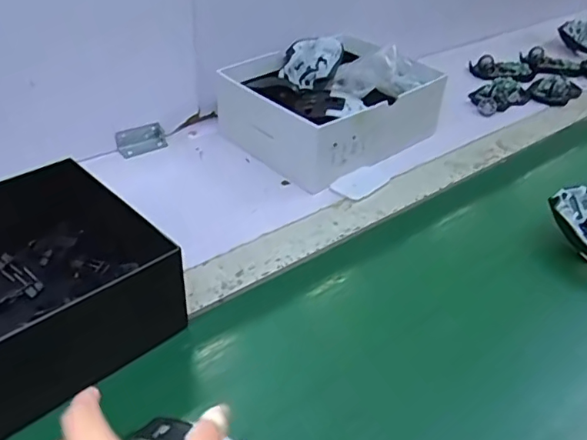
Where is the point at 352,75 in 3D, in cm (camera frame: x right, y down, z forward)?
(8.1, -19.6, 74.6)

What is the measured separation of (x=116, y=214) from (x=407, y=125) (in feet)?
1.263

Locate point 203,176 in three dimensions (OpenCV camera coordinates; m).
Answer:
(-0.109, -0.053, 0.664)

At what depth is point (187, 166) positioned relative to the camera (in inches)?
26.57

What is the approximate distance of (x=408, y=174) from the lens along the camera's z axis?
2.185ft

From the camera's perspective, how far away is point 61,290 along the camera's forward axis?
0.478 metres

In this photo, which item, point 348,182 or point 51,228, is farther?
point 348,182

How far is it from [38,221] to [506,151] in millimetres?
588

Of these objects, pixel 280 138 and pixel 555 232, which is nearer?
pixel 555 232

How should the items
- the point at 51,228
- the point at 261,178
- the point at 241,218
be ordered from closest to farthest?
the point at 51,228 < the point at 241,218 < the point at 261,178

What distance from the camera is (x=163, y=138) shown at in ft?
2.342

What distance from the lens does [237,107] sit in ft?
2.211

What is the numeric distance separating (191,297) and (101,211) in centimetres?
11.2

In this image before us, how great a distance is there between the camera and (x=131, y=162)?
26.38 inches

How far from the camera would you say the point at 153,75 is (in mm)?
704

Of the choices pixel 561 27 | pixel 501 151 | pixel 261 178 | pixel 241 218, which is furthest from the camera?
pixel 561 27

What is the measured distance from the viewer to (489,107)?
0.841 m

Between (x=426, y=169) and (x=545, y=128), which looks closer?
(x=426, y=169)

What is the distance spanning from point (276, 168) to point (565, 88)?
524 mm

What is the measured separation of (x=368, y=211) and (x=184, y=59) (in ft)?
1.031

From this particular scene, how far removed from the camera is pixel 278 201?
0.633 meters

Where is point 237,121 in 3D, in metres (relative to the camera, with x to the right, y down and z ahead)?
(-0.070, -0.122, 0.685)

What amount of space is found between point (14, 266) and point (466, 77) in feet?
2.499
